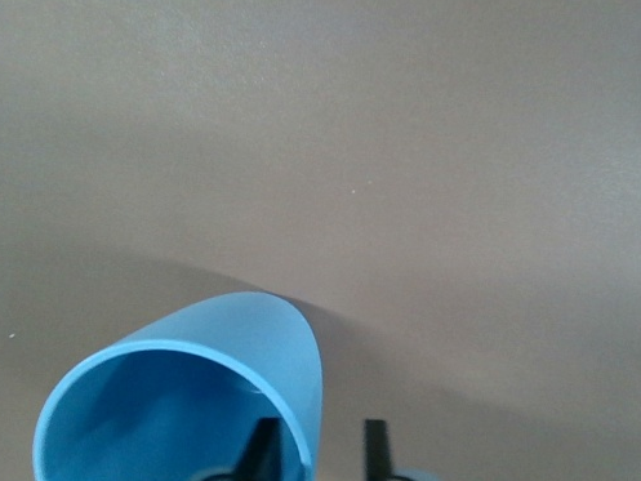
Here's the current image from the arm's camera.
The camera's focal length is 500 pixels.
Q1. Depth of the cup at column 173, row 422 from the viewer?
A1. 19.7 centimeters, roughly.

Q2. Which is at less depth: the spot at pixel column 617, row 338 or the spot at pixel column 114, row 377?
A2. Going with the spot at pixel column 114, row 377.

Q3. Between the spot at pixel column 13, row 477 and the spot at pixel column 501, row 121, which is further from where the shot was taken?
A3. The spot at pixel column 13, row 477, by depth.

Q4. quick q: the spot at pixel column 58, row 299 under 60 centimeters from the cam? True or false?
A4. true

